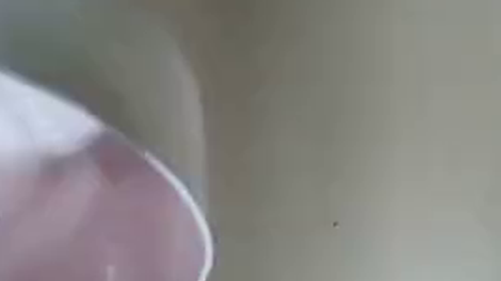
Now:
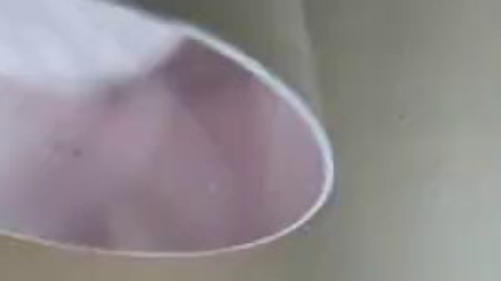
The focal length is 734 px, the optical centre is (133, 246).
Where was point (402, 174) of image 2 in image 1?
[331, 278]
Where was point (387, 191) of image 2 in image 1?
out of view
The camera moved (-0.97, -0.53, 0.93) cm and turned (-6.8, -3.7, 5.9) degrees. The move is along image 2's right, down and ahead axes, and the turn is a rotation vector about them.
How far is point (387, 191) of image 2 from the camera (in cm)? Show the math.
In image 1: out of view, so can't triangulate
Depth by eye ≈ 47.8 cm
